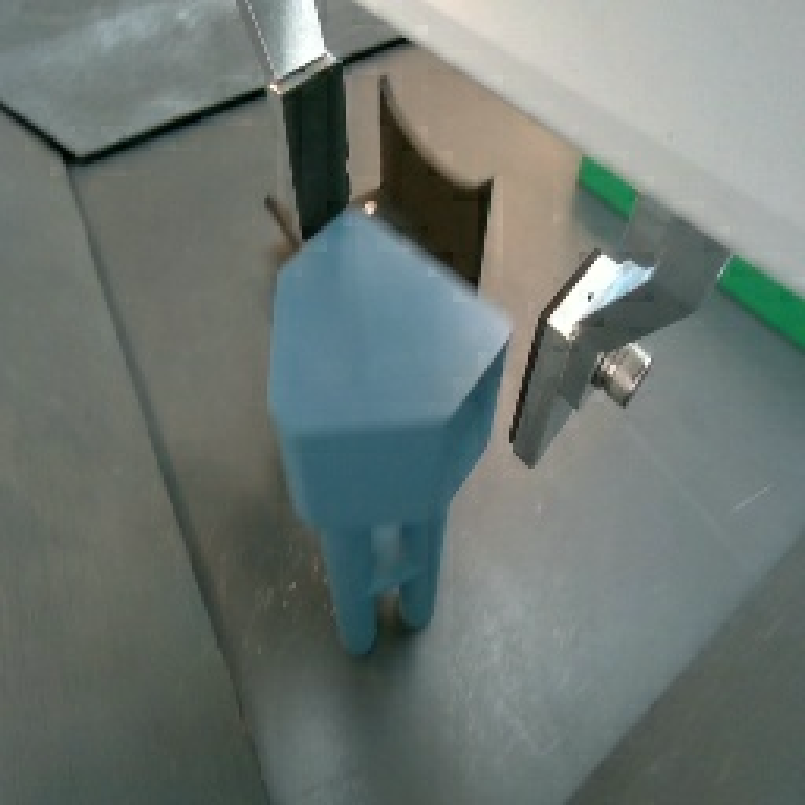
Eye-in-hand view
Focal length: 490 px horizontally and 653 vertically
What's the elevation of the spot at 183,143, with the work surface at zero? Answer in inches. roughly 0.0 inches
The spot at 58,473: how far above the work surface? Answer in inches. roughly 1.9 inches
